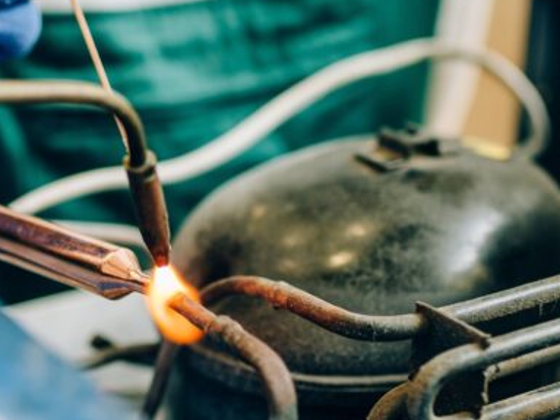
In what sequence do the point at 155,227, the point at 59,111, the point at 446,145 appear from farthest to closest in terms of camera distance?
the point at 59,111
the point at 446,145
the point at 155,227

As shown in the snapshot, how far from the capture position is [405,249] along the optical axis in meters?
0.60

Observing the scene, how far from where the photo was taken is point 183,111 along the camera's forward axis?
1049mm

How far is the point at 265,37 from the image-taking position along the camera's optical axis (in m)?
1.11

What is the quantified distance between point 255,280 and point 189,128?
51 centimetres

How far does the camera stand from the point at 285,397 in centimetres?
47

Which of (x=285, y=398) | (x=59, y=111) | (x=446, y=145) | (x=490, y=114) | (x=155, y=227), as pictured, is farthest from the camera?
(x=490, y=114)

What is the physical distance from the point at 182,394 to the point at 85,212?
411 millimetres

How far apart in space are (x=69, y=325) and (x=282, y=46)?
425mm

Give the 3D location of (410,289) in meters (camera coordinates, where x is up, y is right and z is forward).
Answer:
(-0.04, 0.07, 0.59)

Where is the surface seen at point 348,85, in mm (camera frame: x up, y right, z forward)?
(121, 66, 1115)

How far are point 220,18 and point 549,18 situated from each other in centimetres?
30

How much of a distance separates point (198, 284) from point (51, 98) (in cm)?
25

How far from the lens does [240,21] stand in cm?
110

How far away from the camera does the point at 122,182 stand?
2.90 ft

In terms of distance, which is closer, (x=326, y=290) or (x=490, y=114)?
(x=326, y=290)

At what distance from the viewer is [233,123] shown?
109 cm

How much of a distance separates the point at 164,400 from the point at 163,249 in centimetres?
15

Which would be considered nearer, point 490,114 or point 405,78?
point 405,78

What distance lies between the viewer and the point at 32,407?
0.36m

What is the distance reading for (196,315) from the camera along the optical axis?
0.52 meters

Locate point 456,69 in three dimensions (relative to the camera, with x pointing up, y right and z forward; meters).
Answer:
(0.16, 0.20, 1.33)

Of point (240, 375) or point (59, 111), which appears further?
point (59, 111)
